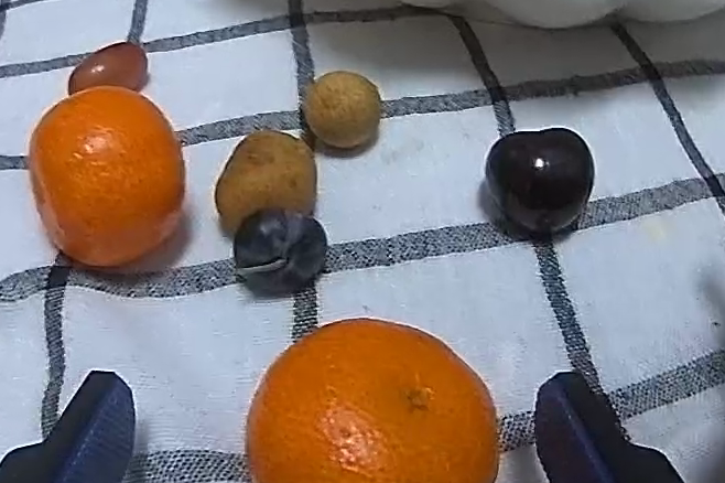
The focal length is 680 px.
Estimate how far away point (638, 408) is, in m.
0.137
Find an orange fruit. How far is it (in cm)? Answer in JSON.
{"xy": [369, 437], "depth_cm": 10.3}
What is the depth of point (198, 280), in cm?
16.7
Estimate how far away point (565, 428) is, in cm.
10.0
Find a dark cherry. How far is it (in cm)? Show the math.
Location: (540, 173)
Endpoints: (534, 130), (546, 233)
Size in pixels = sqrt((546 - 534)**2 + (233 - 130)**2) = 104 px
Real size ~ 2.6 cm
Depth = focal length * real size / size in pixels = 680 * 2.6 / 104 = 17.0 cm
